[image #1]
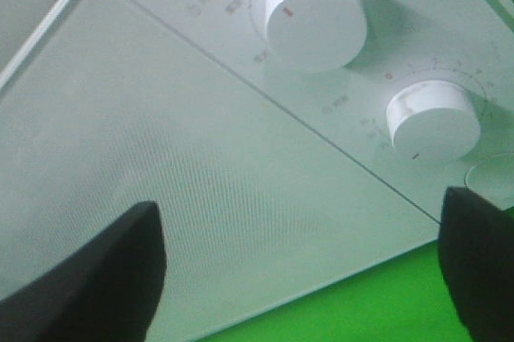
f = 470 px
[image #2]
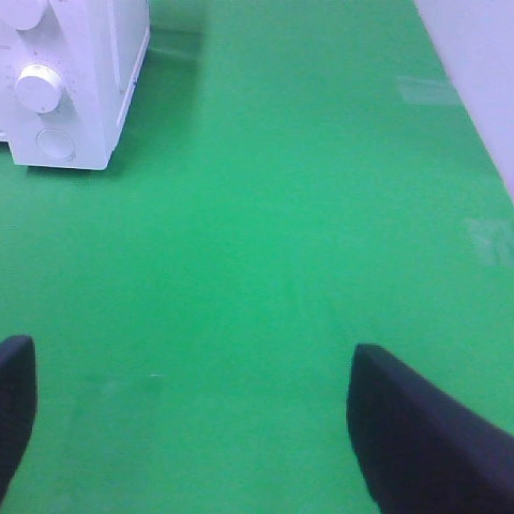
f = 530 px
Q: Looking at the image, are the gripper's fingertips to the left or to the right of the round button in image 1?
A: left
